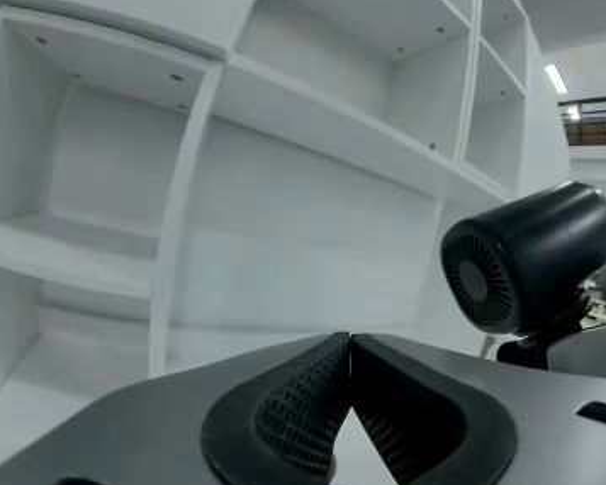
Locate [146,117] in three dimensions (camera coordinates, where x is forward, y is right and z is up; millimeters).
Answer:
(401, -287, 213)

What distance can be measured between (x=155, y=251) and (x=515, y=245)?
20.43 inches

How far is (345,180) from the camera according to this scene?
0.583 meters

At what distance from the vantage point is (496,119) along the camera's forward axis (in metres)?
0.541

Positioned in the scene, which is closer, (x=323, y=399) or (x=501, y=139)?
(x=323, y=399)

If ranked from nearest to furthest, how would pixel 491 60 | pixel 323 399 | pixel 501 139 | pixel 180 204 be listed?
pixel 323 399, pixel 180 204, pixel 491 60, pixel 501 139

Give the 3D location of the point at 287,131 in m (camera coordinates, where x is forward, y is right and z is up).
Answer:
(0.443, -0.032, 0.202)

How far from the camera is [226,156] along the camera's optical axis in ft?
1.564

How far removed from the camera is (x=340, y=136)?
0.390 m

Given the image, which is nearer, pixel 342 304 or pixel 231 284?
pixel 231 284

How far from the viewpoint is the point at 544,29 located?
218.9 centimetres

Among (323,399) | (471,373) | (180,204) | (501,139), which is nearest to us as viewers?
(471,373)

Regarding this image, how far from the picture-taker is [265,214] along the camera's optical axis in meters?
0.531

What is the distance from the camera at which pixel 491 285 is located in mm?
110

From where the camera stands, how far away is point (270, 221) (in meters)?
0.538

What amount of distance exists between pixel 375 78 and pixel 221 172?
43.6cm

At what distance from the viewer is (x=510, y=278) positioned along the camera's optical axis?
9.8 cm

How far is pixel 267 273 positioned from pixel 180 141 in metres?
0.315

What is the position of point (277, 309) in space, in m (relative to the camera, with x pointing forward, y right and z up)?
(0.584, -0.059, -0.152)

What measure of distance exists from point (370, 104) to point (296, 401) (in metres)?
0.635

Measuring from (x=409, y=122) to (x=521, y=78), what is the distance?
40.8cm

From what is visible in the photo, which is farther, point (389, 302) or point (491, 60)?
point (389, 302)

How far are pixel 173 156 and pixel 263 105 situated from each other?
8.32 inches
